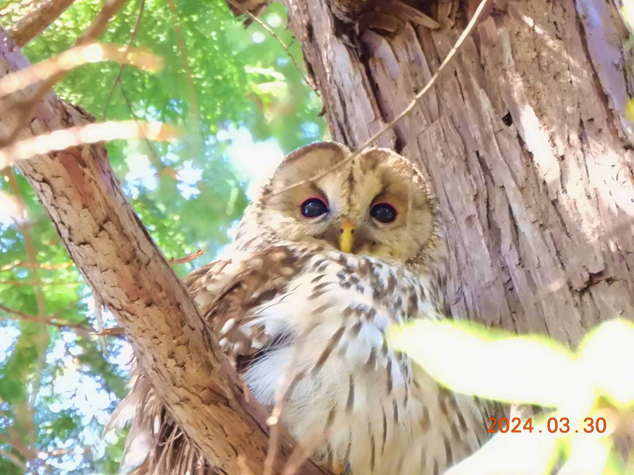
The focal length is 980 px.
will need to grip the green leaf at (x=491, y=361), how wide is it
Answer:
3.0 cm
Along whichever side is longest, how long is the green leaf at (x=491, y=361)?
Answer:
9.0 cm
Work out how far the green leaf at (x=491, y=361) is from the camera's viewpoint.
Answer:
43.9 cm
